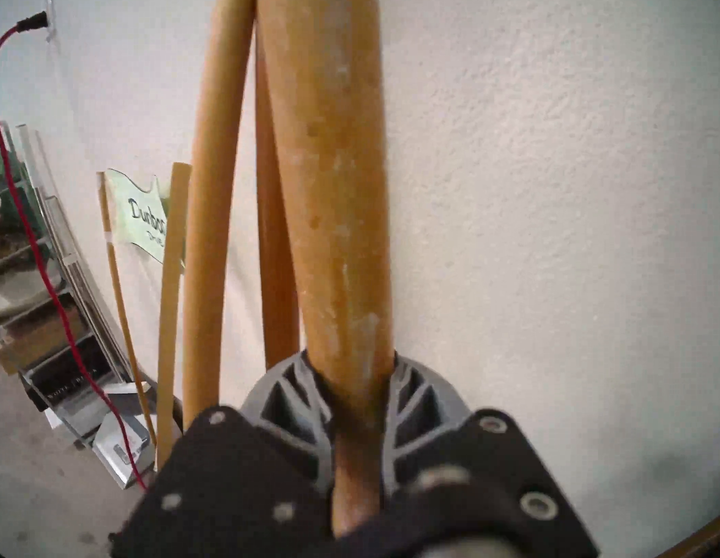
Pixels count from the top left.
Is the spot at column 586, row 242 more than 300 mm from where the picture was taken?
No.

How much distance separates the camera from the spot at column 630, row 397? In millimetres, please.
242 mm.

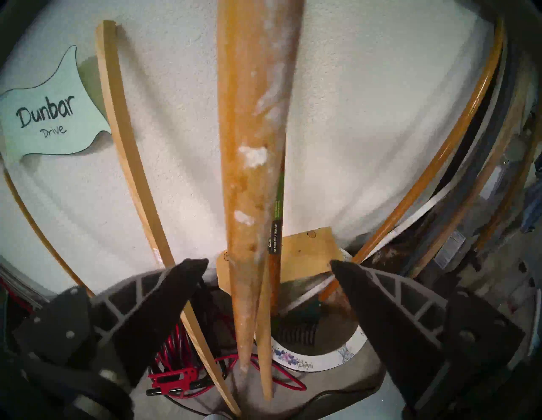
Is the spot at column 339, row 350 more than 700 mm from where the picture was taken?
No.

How much distance separates the camera from the spot at column 107, row 195? In millimetres, please.
370 mm.

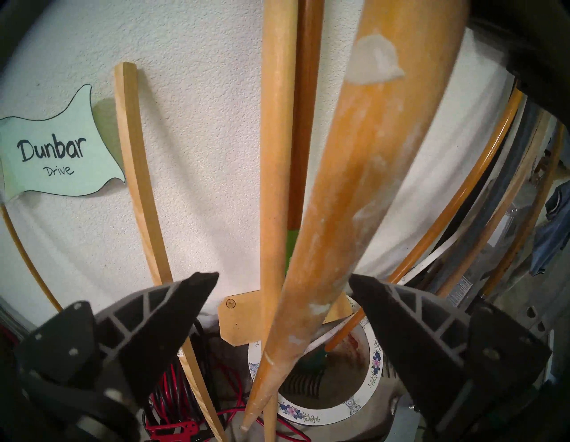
Is the spot at column 247, row 108 more than 200 mm from where the picture was taken?
Yes.

How much distance separates the camera from the spot at column 119, row 122? In millimetres, please.
212 mm.

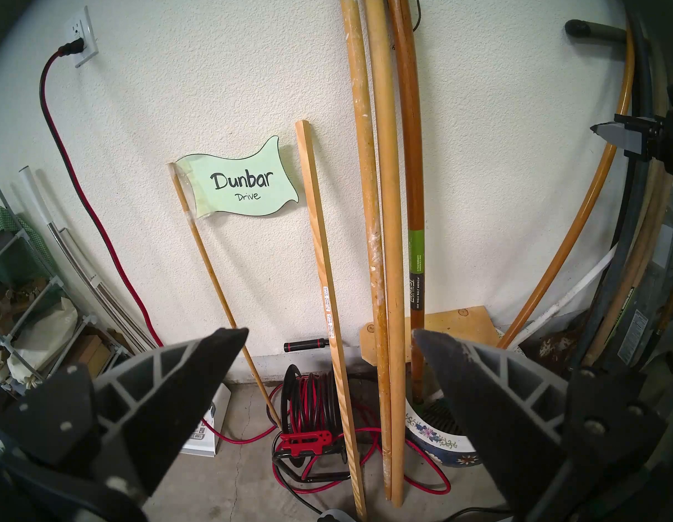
Is the spot at column 305, row 389 more than 1000 mm from where the picture was taken?
No.

How much distance separates the camera from the spot at column 193, row 450? In millimetres, please.
901 mm.

